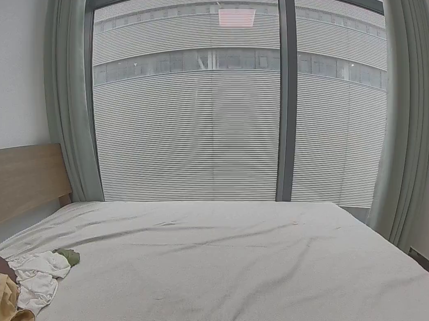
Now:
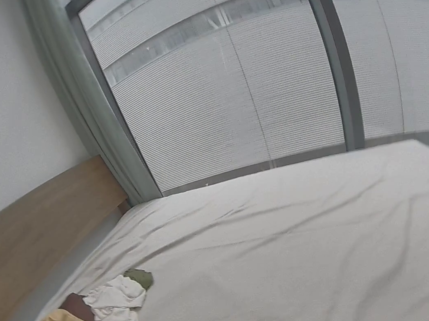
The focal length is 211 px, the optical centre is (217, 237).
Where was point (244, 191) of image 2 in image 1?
[179, 212]
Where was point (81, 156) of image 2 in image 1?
[42, 138]
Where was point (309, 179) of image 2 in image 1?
[236, 213]
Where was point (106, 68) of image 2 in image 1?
[94, 68]
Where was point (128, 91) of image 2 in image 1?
[108, 97]
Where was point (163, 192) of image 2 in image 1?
[106, 197]
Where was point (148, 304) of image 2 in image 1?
[71, 277]
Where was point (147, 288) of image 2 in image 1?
[72, 265]
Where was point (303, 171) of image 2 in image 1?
[233, 207]
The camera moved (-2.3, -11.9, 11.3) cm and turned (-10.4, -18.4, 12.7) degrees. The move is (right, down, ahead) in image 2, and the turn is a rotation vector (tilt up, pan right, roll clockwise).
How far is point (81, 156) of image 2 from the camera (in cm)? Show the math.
Same point in image 1: (42, 138)
Lens distortion: too large to triangulate
Estimated depth ≈ 129.7 cm
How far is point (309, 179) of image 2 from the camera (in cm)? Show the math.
Same point in image 1: (236, 213)
Lens distortion: too large to triangulate
Estimated depth ≈ 89.0 cm
